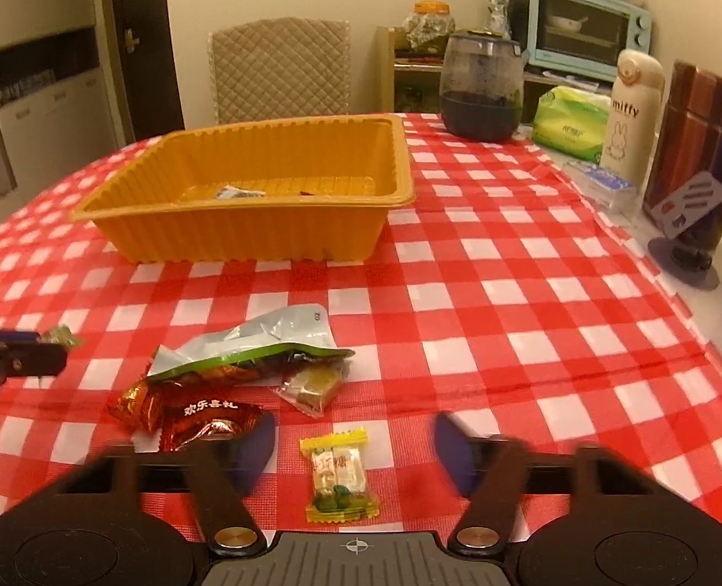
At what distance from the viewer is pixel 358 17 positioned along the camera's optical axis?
118.1 centimetres

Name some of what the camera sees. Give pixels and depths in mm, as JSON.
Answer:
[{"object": "yellow candy", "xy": [339, 476], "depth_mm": 165}]

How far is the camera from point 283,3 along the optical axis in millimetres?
1137

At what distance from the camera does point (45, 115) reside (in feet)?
5.89

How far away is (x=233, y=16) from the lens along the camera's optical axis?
1.15 metres

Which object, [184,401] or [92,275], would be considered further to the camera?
[92,275]

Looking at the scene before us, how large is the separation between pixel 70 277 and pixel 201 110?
128.4 centimetres

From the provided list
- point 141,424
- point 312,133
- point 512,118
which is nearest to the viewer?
point 141,424

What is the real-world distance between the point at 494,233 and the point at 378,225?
0.12 metres

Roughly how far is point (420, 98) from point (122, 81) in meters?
2.57

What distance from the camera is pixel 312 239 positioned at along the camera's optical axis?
293 millimetres

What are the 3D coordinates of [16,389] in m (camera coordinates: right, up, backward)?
(-0.242, -0.063, -0.207)

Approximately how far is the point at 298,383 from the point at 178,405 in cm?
6.6

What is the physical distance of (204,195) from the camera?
422 mm

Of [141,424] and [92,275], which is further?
[92,275]

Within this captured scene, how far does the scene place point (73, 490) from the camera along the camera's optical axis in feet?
0.20

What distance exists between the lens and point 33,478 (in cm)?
15.8

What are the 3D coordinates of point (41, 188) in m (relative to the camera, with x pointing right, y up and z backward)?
(-1.916, 0.667, -1.869)
